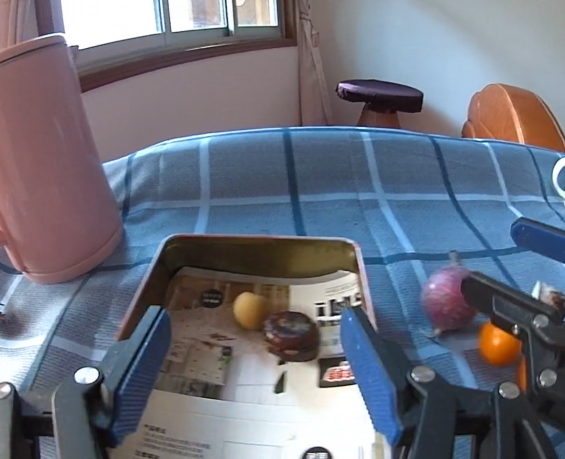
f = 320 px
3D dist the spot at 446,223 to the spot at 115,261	362 mm
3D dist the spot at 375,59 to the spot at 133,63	1881 mm
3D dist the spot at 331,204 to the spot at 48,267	308 mm
